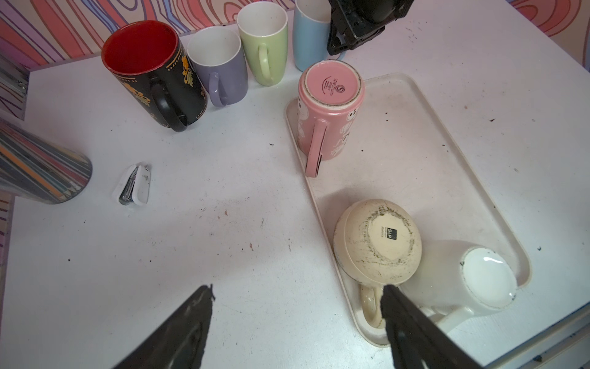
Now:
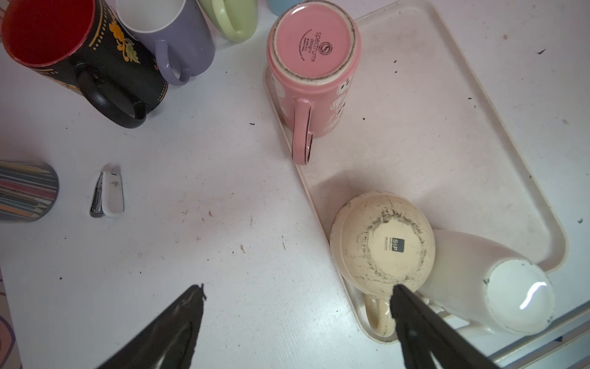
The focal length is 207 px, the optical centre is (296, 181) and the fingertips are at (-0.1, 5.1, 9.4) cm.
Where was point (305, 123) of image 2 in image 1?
[320, 140]
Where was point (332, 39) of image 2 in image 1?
[345, 83]
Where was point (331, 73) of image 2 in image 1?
[344, 103]
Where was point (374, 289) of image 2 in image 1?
[372, 273]
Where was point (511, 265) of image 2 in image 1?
[480, 252]
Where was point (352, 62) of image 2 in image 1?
[359, 98]
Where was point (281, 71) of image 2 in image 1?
[308, 98]
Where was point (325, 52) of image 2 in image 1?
[339, 90]
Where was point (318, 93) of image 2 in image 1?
[333, 115]
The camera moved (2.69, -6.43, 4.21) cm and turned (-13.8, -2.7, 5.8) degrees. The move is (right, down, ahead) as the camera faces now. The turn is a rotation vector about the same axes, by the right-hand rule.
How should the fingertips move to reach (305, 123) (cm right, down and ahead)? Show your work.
Match in image 1: (320, 140)
Lens distortion: small
Without the rotation = (320, 140) rotated by (13.8, 2.7, -5.8) degrees = (325, 81)
Shift in y = 81 - 123 = -42 px
Pixels from centre = 81 - 181 = -100 px
Depth = (focal length * move down - pixels from centre * move ahead) / shift = (207 * (-6.43) - (-100) * 4.21) / (-42) = (-1331.01 - (-421)) / (-42) = -910.01 / (-42) = 21.7 cm
Right of the camera ≈ 0.9 cm
Down from the camera ≈ -5.6 cm
From the fingertips = (right, down, depth) - fingertips = (0.9, -5.6, 21.7) - (-0.1, 5.1, 9.4) = (1.0, -10.7, 12.3) cm
Is that point where the fingertips would close? no
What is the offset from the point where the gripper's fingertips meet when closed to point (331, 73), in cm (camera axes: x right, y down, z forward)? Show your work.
Match in image 1: (344, 103)
Lens distortion: small
Without the rotation = (344, 103) rotated by (13.8, 2.7, -5.8) degrees = (350, 32)
Shift in y = 32 - 73 = -41 px
Pixels from centre = 32 - 181 = -149 px
Depth = (focal length * move down - pixels from centre * move ahead) / shift = (207 * (-6.43) - (-149) * 4.21) / (-41) = (-1331.01 - (-627.29)) / (-41) = -703.72 / (-41) = 17.2 cm
Right of the camera ≈ 2.9 cm
Down from the camera ≈ -8.4 cm
From the fingertips = (right, down, depth) - fingertips = (2.9, -8.4, 17.2) - (-0.1, 5.1, 9.4) = (3.0, -13.5, 7.8) cm
Is that point where the fingertips would close? no
